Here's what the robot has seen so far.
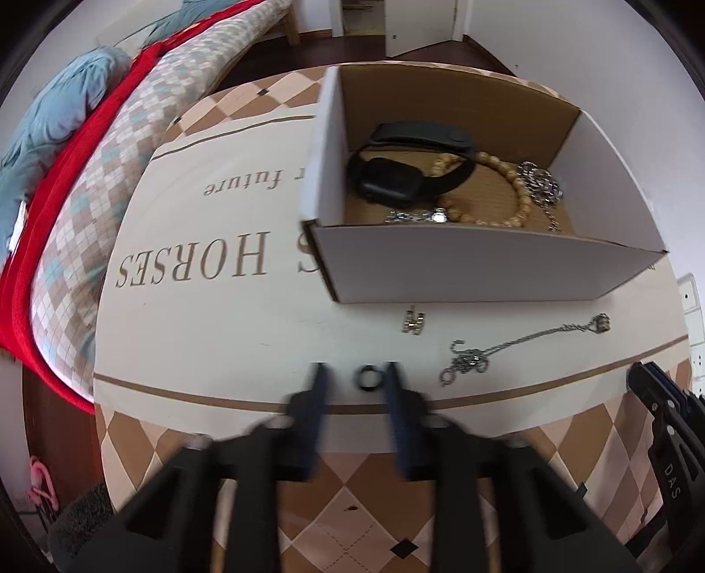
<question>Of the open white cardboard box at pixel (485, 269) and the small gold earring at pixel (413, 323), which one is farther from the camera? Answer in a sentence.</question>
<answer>The small gold earring is deeper.</answer>
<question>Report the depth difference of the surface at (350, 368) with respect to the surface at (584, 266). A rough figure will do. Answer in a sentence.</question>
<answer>It's 4 centimetres farther away.</answer>
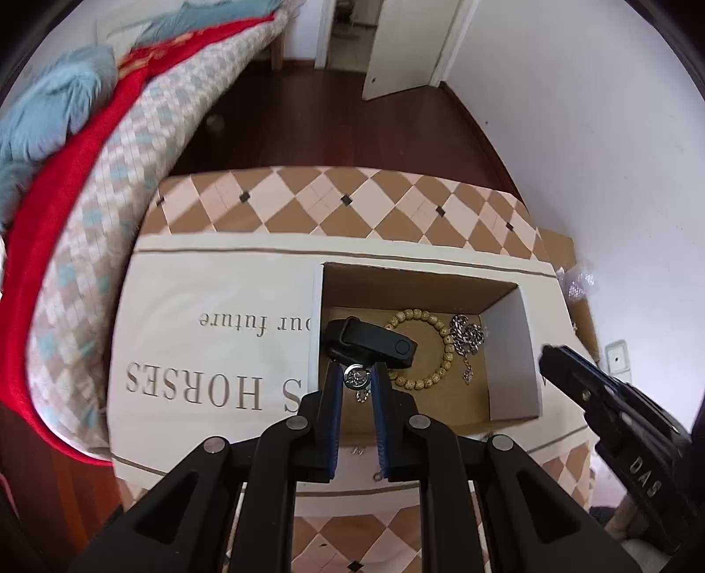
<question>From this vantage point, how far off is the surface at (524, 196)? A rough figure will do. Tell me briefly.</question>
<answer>Roughly 98 centimetres.</answer>
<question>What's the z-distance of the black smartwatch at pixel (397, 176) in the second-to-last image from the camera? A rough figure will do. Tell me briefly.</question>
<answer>About 15 centimetres.</answer>
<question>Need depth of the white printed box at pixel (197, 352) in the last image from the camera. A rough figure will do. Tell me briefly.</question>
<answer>21 centimetres, roughly.</answer>
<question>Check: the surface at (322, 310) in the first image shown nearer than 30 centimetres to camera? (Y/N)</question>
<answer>Y</answer>
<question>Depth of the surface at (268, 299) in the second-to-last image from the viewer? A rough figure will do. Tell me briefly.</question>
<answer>15 centimetres, roughly.</answer>
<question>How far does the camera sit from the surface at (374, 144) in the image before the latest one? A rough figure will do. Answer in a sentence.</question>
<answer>The depth is 12 centimetres.</answer>
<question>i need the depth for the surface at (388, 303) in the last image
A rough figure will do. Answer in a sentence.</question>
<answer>I'd say 25 centimetres.</answer>
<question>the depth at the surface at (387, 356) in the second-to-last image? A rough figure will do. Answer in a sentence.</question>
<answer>It's about 13 centimetres away.</answer>
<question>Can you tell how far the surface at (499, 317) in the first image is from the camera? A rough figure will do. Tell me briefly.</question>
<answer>Close to 13 centimetres.</answer>
